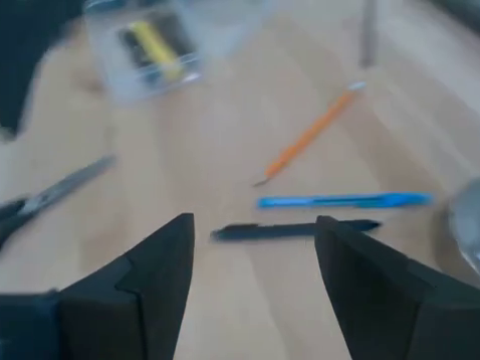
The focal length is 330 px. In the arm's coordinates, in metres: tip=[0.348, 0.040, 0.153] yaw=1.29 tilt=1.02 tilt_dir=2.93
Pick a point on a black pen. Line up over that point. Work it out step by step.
Black pen: pixel (291, 231)
Going straight down, the gripper lands at: (268, 339)
Gap right in the picture ≈ 0.026 m
Gap up in the picture ≈ 0.083 m
Picture right, in the arm's axes = (cos(yaw), sin(yaw)) = (cos(1.29), sin(1.29)) = (0.277, 0.961)
Picture up, in the arm's axes = (-sin(yaw), cos(yaw)) = (-0.961, 0.277)
Move = gap right × picture right + gap up × picture up = 0.026 × (0.277, 0.961) + 0.083 × (-0.961, 0.277) = (-0.073, 0.048) m
Target = tip + move = (0.348, 0.040) + (-0.073, 0.048) = (0.275, 0.088) m
Length of the move = √((-0.073)² + 0.048²) = 0.087 m
Lined up to begin with (within 0.02 m)? 0.087 ≥ 0.02, so no
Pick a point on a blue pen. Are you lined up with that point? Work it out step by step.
Blue pen: pixel (342, 202)
Going straight down, the gripper lands at: (268, 339)
Gap right in the picture ≈ 0.076 m
Gap up in the picture ≈ 0.111 m
Picture right, in the arm's axes = (cos(yaw), sin(yaw)) = (cos(1.29), sin(1.29)) = (0.277, 0.961)
Picture up, in the arm's axes = (-sin(yaw), cos(yaw)) = (-0.961, 0.277)
Move = gap right × picture right + gap up × picture up = 0.076 × (0.277, 0.961) + 0.111 × (-0.961, 0.277) = (-0.086, 0.104) m
Target = tip + move = (0.348, 0.040) + (-0.086, 0.104) = (0.262, 0.144) m
Length of the move = √((-0.086)² + 0.104²) = 0.135 m
Lined up (within 0.02 m)? 0.135 ≥ 0.02, so no
